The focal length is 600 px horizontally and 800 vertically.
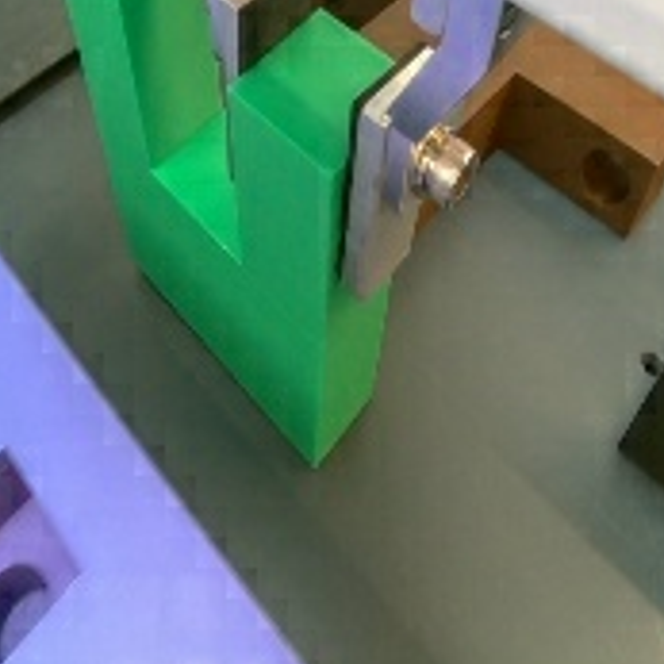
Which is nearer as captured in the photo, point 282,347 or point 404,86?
point 404,86

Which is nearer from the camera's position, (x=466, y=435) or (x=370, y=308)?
(x=370, y=308)

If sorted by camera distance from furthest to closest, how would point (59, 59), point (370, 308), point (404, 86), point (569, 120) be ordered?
point (59, 59) > point (569, 120) > point (370, 308) > point (404, 86)

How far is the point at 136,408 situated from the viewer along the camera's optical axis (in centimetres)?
20.6

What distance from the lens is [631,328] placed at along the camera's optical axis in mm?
228

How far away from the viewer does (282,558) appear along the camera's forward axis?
0.184 metres

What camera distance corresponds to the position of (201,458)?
0.199 meters

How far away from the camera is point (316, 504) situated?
0.632ft

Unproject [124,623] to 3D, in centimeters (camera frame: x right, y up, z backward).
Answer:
(-4.3, -4.6, -12.2)

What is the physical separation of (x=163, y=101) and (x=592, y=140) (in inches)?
6.34

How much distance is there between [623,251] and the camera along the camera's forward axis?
245 mm

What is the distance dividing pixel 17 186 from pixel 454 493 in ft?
0.685

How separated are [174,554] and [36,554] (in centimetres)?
4.7

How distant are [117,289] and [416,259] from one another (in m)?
0.118

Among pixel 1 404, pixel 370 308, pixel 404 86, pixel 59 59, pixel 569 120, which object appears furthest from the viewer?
pixel 59 59

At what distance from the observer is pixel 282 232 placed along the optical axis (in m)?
0.146

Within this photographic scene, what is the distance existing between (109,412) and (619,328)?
18.0 cm

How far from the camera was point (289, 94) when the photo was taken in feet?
0.438

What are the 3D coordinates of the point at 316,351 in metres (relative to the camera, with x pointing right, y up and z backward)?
(-0.004, -0.004, -0.164)

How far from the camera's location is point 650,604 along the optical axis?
0.182m

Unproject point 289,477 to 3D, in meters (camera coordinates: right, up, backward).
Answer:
(-0.014, -0.036, -0.197)

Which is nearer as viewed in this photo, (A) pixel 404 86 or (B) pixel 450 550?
(A) pixel 404 86

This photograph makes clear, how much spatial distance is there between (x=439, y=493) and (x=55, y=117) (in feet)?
0.722
